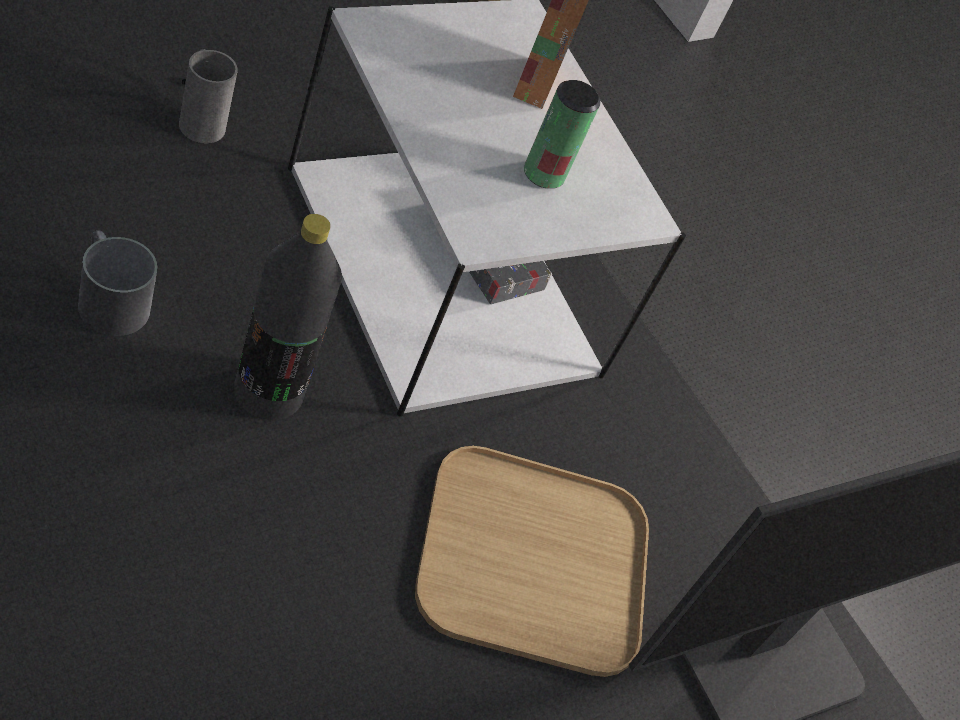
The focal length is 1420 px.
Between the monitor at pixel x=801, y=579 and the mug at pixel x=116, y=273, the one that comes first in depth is the monitor.
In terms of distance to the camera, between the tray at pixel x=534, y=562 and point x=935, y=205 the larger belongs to point x=935, y=205.
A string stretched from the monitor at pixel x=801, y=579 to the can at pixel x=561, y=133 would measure 0.57 metres.
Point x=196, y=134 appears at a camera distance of 1.99 metres.
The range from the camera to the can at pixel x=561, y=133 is 1.64 metres.
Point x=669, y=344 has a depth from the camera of 3.13 metres.
